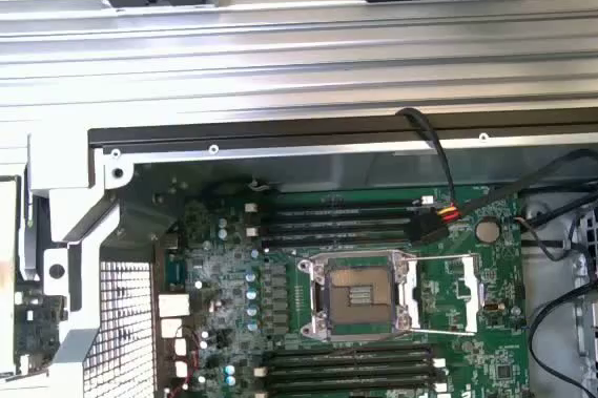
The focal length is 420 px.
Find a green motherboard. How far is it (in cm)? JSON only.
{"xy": [318, 309], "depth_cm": 35.6}
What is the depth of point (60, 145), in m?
0.21
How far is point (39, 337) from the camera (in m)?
0.31
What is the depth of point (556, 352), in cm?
36.6
